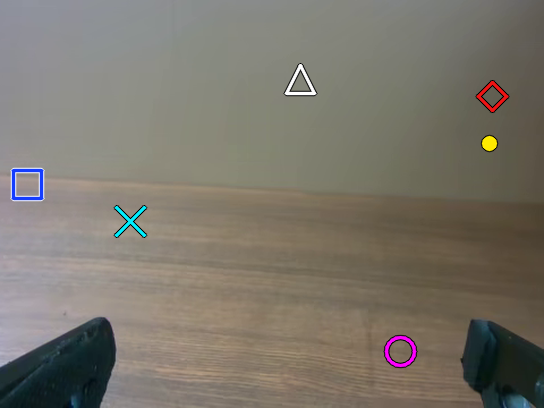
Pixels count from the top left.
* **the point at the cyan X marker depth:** 0.533 m
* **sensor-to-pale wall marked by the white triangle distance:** 0.551 m
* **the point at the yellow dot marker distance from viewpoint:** 0.556 m
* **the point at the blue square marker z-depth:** 0.645 m
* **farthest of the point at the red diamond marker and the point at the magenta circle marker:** the point at the red diamond marker
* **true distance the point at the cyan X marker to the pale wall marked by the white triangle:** 0.322 m
